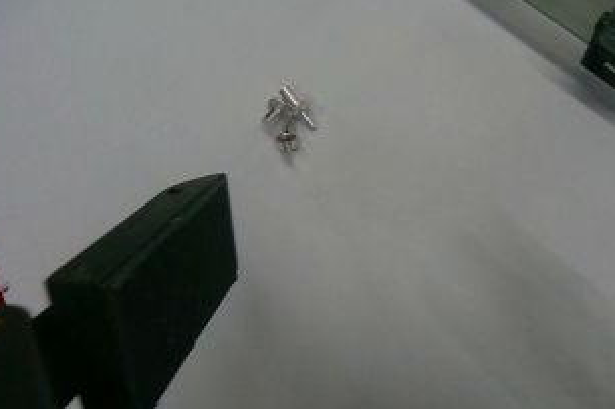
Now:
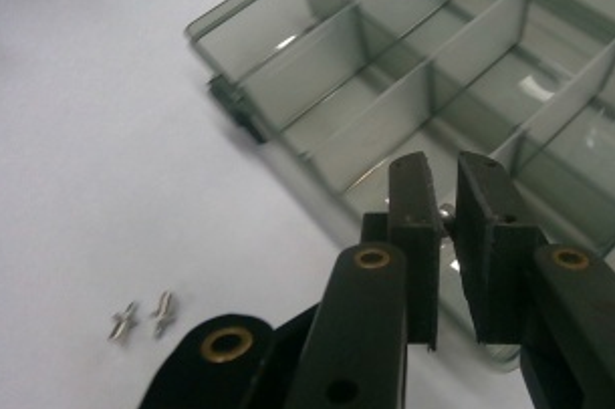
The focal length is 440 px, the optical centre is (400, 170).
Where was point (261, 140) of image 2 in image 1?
out of view
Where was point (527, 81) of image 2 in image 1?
out of view
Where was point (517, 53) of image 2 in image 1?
out of view
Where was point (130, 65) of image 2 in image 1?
out of view
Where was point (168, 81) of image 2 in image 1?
out of view
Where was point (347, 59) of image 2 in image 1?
out of view
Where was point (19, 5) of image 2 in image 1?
out of view
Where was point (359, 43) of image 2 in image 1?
out of view
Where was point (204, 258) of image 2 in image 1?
[363, 53]
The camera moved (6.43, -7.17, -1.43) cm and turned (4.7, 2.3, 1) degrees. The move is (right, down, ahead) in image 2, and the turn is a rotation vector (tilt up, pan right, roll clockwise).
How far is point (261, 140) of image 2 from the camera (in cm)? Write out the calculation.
Same point in image 1: out of view, so can't triangulate
Estimated depth ≈ 20.9 cm
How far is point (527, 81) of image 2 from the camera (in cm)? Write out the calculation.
Same point in image 1: out of view, so can't triangulate
Estimated depth ≈ 21.6 cm
